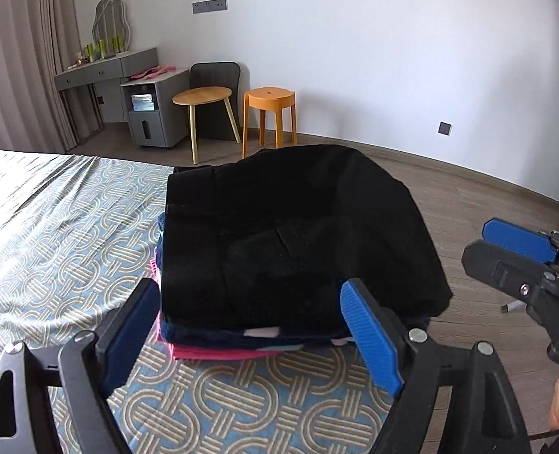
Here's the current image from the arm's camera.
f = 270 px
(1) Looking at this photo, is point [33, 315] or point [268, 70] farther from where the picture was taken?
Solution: point [268, 70]
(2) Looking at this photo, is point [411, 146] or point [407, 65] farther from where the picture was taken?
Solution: point [411, 146]
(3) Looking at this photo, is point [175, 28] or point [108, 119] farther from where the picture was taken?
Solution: point [108, 119]
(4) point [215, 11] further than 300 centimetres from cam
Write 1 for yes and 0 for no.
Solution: 0
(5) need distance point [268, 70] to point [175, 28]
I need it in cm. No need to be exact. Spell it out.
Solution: seventy-nine centimetres
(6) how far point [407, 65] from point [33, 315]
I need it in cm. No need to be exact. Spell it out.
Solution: one hundred ninety-seven centimetres
